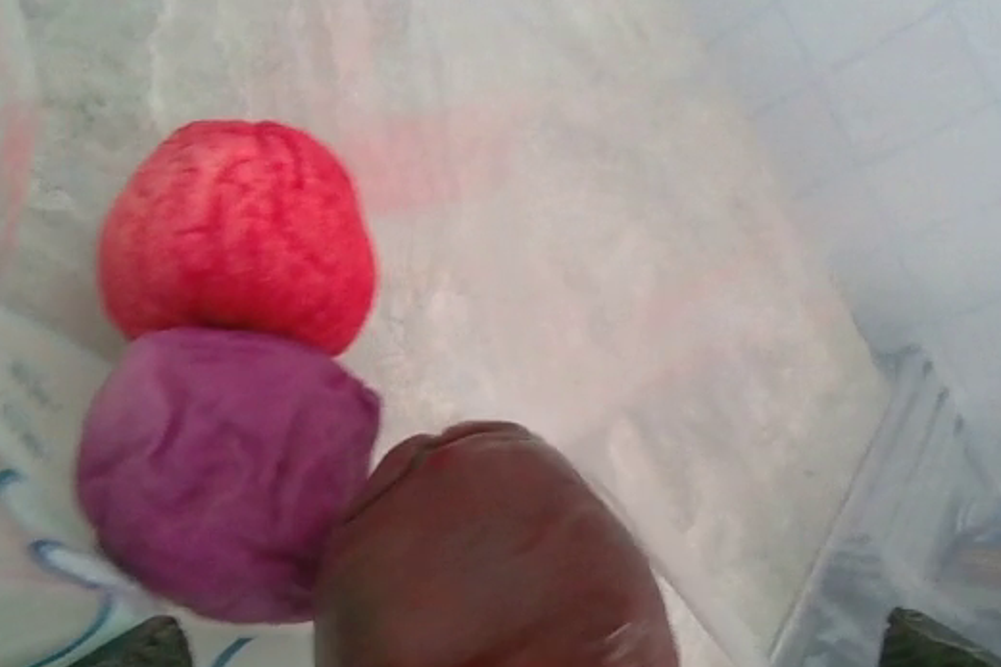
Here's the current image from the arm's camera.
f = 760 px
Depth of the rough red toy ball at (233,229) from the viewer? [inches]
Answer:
Around 7.2 in.
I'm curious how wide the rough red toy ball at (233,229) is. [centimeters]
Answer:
Around 6.6 cm.
